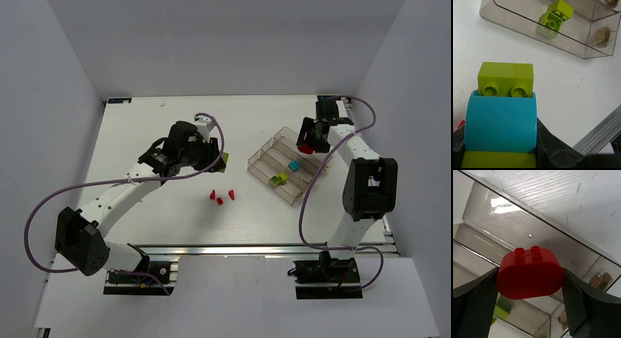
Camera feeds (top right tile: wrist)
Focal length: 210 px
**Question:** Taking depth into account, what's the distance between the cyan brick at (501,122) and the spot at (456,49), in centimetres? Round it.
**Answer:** 24 centimetres.

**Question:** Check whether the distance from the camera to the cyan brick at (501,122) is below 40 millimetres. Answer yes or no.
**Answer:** No.

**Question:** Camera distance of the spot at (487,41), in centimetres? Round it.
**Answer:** 33 centimetres.

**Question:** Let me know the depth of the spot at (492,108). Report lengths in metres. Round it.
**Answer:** 0.10 metres.

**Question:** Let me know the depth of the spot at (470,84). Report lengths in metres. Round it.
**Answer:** 0.31 metres.

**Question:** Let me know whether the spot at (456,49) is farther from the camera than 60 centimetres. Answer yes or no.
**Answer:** No.

